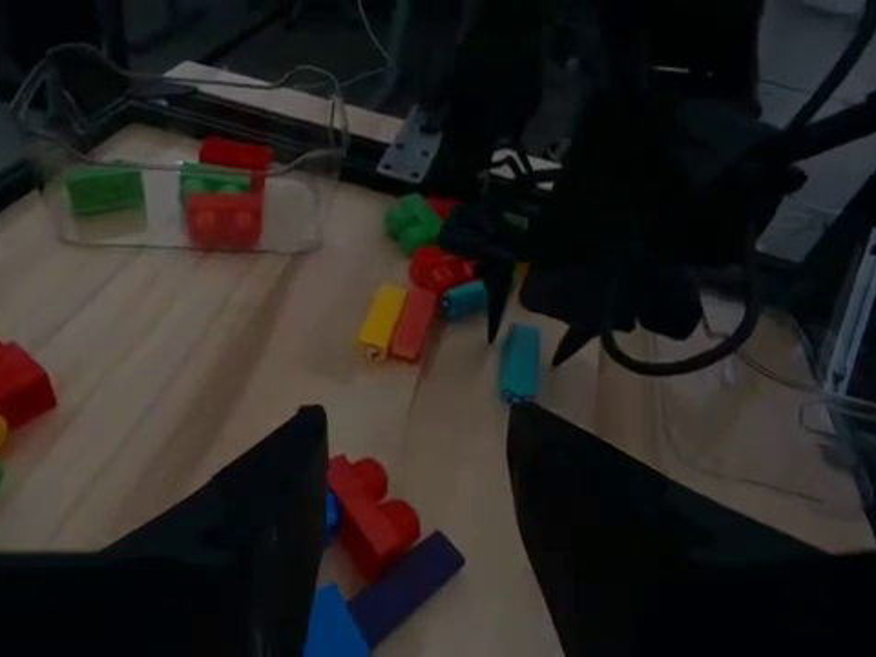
I need to move sideways to line up with the red two-stud block at 223,212, and the move is 13.9 cm left.
The forward distance from the fingertips along the gripper's pointing direction to the red two-stud block at 223,212 is 41.7 cm.
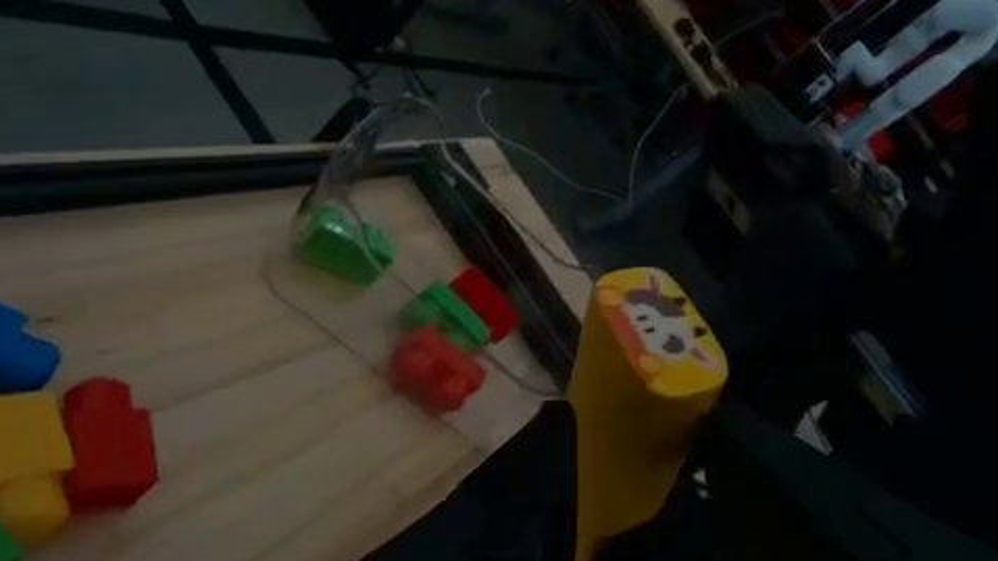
I need to move sideways to line up with the small yellow plastic brick at 26,505, and the move is 24.1 cm left.
The forward distance from the fingertips along the gripper's pointing direction to the small yellow plastic brick at 26,505 is 13.5 cm.
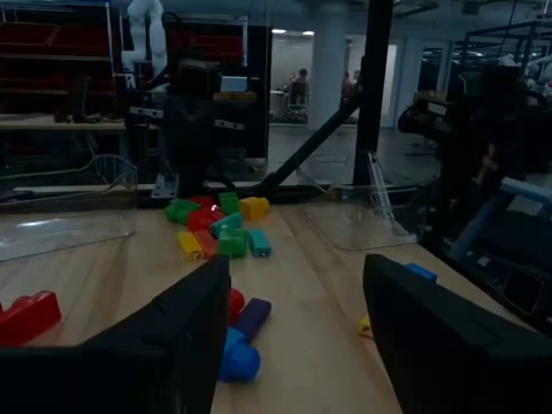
I need to move sideways to line up with the red block at 16,326, and the move is 24.8 cm left.
The forward distance from the fingertips along the gripper's pointing direction to the red block at 16,326 is 19.2 cm.
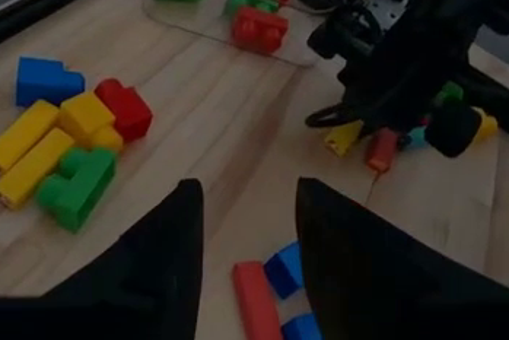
I need to move sideways to line up with the small yellow plastic brick at 12,190, and the move is 16.2 cm left.
The forward distance from the fingertips along the gripper's pointing direction to the red bar at 253,288 is 20.8 cm.
